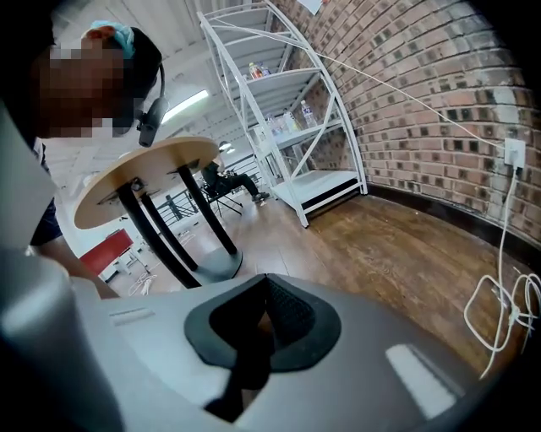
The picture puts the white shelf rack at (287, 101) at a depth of 94.7 centimeters.
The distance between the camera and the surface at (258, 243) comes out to 88.1 centimeters.
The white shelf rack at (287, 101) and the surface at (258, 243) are 125.5 centimeters apart.
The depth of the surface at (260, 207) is 159.1 centimeters.
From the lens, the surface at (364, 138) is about 60.7 centimeters away.
